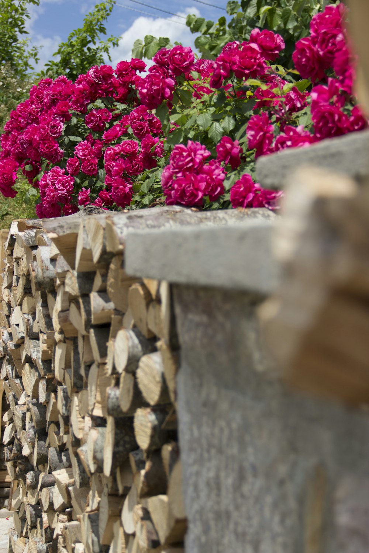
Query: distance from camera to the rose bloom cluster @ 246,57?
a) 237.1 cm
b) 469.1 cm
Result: a
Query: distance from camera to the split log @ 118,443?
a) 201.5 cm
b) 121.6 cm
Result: a
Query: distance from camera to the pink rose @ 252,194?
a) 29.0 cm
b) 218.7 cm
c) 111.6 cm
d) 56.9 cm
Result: b
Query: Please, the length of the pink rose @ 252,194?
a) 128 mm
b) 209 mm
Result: a
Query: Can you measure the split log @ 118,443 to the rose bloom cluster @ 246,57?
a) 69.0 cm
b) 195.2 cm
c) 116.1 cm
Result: c
